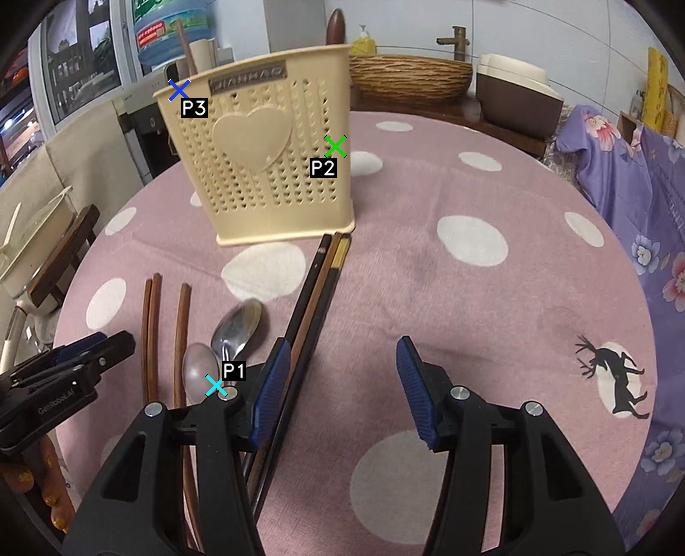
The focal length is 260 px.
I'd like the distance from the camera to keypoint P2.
roughly 0.166 metres

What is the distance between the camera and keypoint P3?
roughly 0.117 metres

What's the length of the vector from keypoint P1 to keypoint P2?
roughly 0.172 metres

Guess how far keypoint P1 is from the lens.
roughly 0.133 metres

